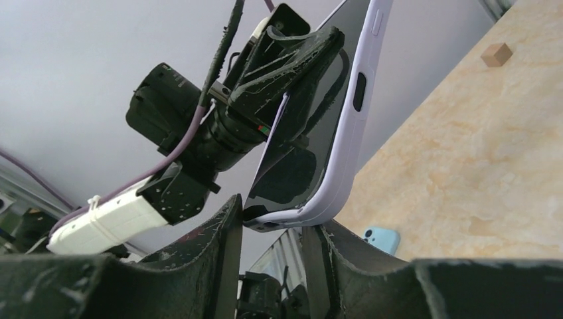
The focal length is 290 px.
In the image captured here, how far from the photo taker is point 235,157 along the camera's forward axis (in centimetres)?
29.5

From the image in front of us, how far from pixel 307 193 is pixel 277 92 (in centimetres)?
10.1

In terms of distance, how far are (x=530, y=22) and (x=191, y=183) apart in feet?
2.223

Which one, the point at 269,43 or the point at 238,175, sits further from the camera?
the point at 238,175

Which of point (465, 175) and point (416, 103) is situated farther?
point (416, 103)

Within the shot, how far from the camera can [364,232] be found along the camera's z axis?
1.713 ft

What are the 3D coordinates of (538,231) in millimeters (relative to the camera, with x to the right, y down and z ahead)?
(290, 79, 321)

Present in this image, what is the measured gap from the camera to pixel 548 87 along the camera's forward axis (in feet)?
1.393

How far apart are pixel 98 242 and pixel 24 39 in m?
0.484

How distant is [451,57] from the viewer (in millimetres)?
693

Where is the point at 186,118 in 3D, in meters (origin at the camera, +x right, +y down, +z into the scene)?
(-0.094, -0.042, 0.283)

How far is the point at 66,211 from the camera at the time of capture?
2.175ft

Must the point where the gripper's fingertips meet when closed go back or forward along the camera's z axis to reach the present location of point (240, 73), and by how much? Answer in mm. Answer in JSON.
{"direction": "forward", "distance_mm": 84}

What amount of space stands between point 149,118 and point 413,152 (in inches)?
19.38

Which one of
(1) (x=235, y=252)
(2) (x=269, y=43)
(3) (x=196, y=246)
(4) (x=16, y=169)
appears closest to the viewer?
(3) (x=196, y=246)

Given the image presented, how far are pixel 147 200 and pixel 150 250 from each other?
19.25 inches

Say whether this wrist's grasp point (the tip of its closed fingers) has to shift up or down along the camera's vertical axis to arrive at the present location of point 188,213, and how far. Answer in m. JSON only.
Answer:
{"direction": "down", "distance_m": 0.039}

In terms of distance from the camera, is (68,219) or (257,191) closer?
(257,191)

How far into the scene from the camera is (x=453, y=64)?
69.9 centimetres

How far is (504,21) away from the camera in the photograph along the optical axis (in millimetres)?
601

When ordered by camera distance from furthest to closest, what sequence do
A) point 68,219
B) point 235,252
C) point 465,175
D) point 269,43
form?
1. point 465,175
2. point 68,219
3. point 269,43
4. point 235,252

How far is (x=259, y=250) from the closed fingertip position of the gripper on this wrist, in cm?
68.3

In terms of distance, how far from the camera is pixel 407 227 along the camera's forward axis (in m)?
0.469

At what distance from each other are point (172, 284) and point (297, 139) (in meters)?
0.097

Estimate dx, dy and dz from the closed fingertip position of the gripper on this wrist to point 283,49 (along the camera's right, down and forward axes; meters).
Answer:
(0.005, -0.106, 0.071)

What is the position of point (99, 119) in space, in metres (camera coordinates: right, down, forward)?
(-0.401, -0.091, 0.626)

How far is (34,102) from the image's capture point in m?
0.600
